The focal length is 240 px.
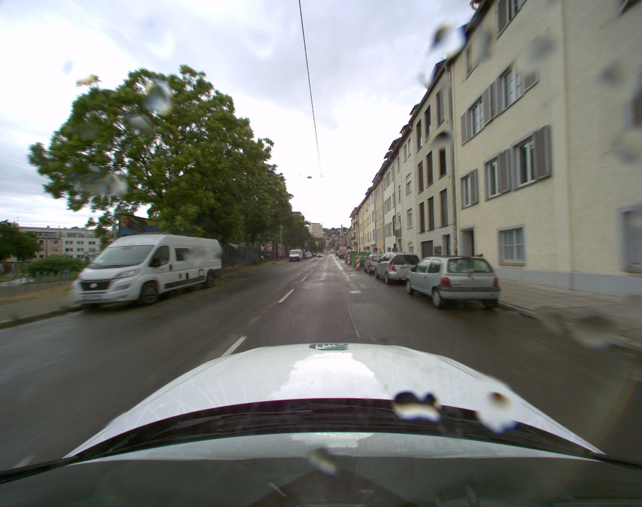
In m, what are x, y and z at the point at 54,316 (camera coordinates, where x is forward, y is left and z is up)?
(6.84, 7.73, -1.82)

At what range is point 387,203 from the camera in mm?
32172

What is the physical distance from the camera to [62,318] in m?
6.68

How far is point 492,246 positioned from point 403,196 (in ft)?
47.6

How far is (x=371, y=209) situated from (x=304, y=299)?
3851 cm

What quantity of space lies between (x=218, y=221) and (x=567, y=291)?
68.4ft

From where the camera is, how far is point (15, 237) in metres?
63.2

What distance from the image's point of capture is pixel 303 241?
216 ft

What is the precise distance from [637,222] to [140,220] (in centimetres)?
1950

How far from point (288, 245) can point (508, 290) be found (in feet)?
179

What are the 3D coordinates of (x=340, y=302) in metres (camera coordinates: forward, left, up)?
(7.41, -0.47, -1.55)

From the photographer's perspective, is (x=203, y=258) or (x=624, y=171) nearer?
(x=624, y=171)

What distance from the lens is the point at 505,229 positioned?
10578 millimetres

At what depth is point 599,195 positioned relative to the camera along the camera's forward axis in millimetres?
6824

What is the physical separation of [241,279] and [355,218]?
5913cm

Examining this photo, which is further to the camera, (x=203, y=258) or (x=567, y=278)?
(x=203, y=258)

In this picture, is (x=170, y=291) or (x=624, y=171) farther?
(x=170, y=291)

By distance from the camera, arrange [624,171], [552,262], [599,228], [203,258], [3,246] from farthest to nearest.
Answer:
[3,246] → [203,258] → [552,262] → [599,228] → [624,171]

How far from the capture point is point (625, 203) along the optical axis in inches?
245

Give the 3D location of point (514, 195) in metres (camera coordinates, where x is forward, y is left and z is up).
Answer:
(9.88, -7.76, 2.30)

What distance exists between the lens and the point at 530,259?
9218 mm

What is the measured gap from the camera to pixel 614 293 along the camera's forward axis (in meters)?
6.44

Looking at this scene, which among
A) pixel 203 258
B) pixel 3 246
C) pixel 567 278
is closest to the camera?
pixel 567 278
